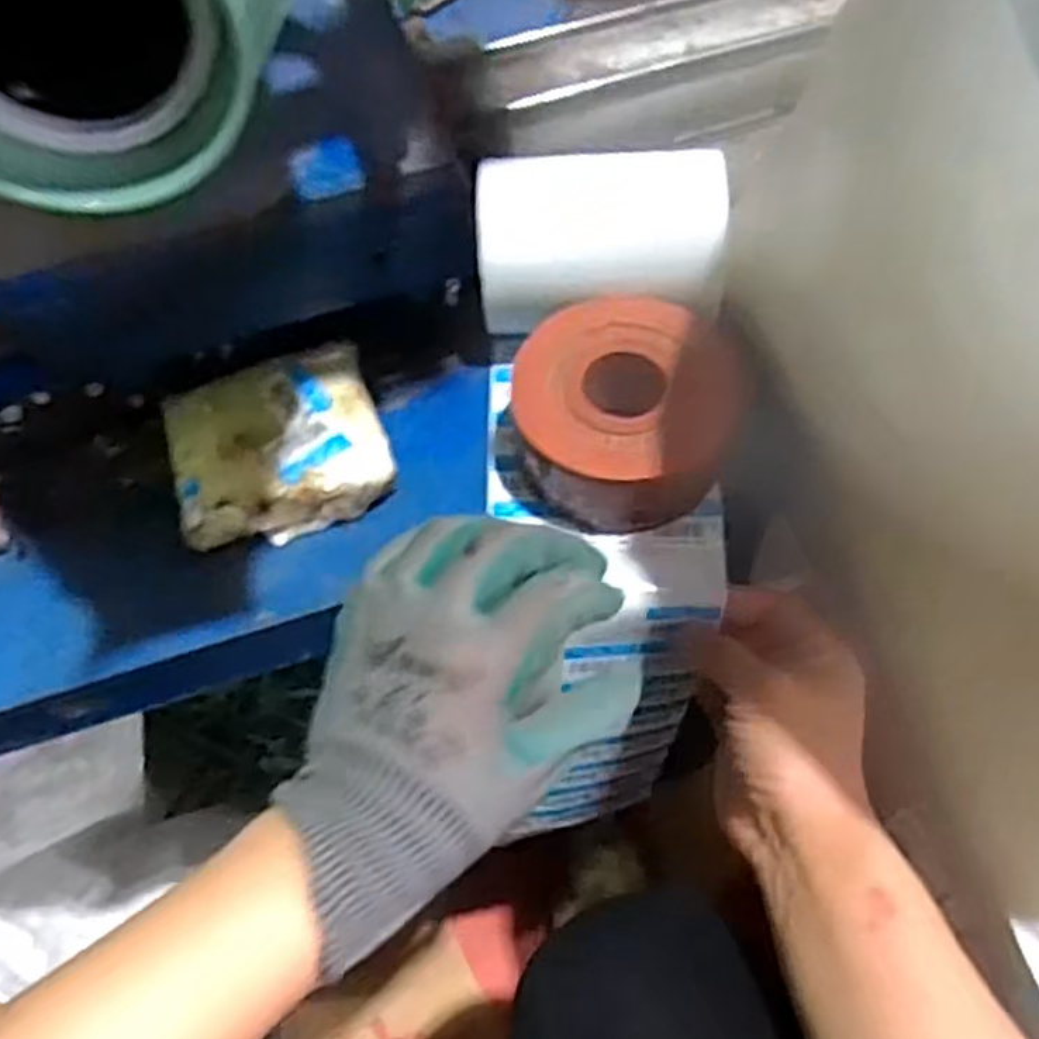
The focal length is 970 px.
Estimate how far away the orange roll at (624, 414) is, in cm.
45.0
